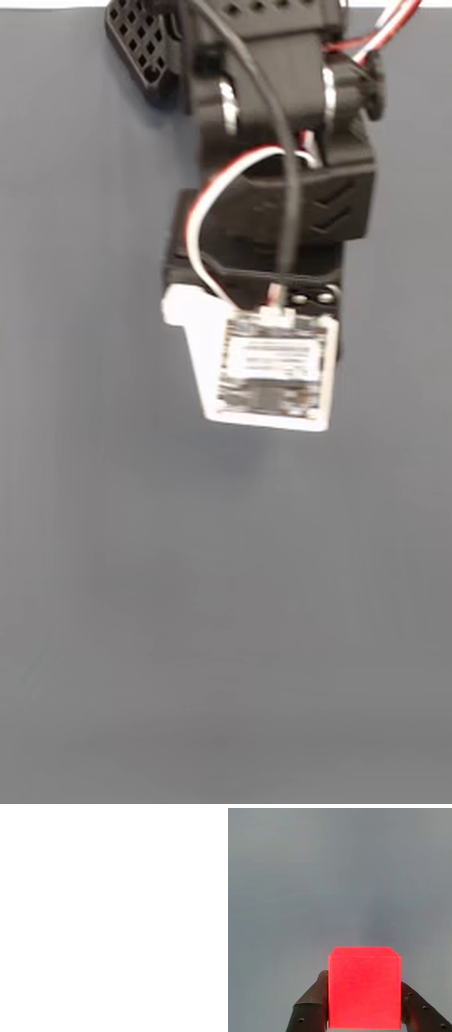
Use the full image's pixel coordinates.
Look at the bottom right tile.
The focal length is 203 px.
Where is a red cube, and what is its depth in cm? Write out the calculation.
Pixel: (363, 987)
Edges: (327, 988), (400, 988)
Apparent span = 400 - 327 = 73 px
True span ~ 3.8 cm
Distance from the camera = focal length * true span / apparent span = 203 * 3.8 / 73 = 10.6 cm
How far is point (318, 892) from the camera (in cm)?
19.4
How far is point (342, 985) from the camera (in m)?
0.106
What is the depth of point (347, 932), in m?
0.194
